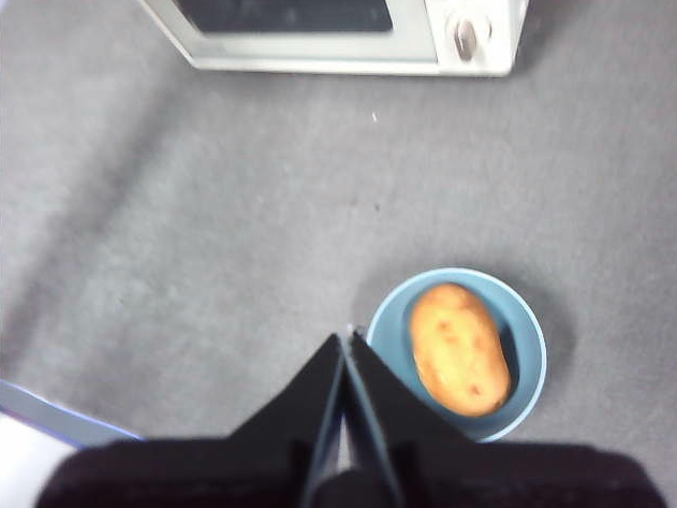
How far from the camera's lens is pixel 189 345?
468 mm

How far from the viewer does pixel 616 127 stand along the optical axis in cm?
40.7

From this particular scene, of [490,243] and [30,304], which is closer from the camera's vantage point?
[490,243]

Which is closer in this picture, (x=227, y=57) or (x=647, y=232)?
(x=647, y=232)

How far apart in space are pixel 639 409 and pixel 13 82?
2.912ft

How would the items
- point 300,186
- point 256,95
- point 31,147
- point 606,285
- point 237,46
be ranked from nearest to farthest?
point 606,285 < point 300,186 < point 237,46 < point 256,95 < point 31,147

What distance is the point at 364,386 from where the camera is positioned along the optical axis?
0.324 feet

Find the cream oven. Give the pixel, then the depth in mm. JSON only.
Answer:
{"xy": [318, 28], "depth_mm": 457}

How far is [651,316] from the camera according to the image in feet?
1.141

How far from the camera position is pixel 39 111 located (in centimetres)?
68.8

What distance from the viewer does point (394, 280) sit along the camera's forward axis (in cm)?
42.4

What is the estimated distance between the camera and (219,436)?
425 millimetres

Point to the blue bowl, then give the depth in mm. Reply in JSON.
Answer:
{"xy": [531, 351], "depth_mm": 329}

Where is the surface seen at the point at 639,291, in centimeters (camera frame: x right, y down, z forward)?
(22.3, 2.8, 35.6)

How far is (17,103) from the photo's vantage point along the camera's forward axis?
71.3 centimetres

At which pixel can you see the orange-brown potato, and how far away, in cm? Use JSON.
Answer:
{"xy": [458, 348], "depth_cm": 32.6}

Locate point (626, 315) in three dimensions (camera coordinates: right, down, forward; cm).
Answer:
(21.1, 4.5, 35.4)

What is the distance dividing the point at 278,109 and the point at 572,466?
529mm

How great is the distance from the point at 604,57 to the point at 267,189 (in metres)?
0.340

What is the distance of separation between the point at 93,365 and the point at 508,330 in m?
0.401
